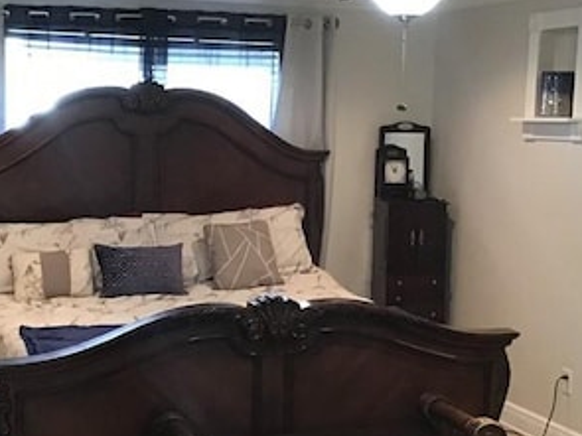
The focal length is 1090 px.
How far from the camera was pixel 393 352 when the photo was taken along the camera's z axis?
406 centimetres

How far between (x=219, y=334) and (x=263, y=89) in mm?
2463

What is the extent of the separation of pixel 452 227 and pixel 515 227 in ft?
1.90

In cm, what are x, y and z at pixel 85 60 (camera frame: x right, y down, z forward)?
(-106, -81, 568)

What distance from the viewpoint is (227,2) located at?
5.88 m

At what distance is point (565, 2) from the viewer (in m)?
5.21

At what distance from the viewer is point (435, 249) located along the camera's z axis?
238 inches

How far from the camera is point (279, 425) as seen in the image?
3942 millimetres

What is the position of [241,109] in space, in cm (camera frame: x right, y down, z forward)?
(-26, -58, 584)

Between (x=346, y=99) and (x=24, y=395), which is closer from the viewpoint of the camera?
(x=24, y=395)

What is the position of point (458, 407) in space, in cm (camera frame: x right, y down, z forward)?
(64, 72, 413)

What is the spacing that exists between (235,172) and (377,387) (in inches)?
81.5

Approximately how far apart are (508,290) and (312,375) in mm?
2021

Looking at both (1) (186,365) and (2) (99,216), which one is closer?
(1) (186,365)

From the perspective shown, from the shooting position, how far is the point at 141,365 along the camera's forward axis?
3.75 m

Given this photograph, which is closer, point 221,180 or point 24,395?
point 24,395

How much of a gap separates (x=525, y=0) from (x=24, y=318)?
2.90 m

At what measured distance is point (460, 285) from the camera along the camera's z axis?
6.07 metres

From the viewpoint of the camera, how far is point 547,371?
5.36m

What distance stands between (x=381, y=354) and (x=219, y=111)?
216cm

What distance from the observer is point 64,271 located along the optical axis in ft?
16.5
